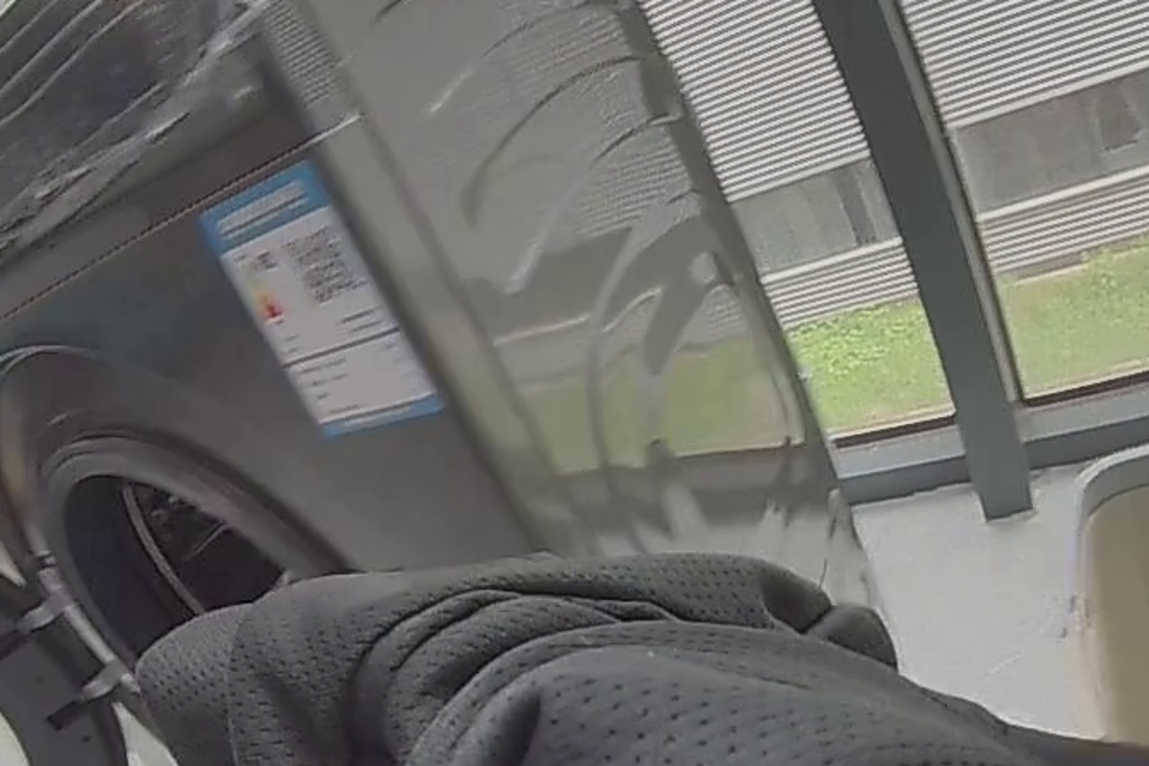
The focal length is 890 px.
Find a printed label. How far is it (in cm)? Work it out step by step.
Location: (329, 322)
Endpoints: (253, 189), (382, 423)
Apparent size = sqrt((382 - 253)^2 + (423 - 189)^2) = 267 px
Real size: about 10.5 cm
Depth = focal length * real size / apparent size = 890 * 10.5 / 267 = 35.0 cm
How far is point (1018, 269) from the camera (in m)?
0.931
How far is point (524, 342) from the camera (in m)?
0.381
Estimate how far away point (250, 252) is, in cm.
34.4
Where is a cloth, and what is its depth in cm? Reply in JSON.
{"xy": [681, 742], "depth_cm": 7.2}
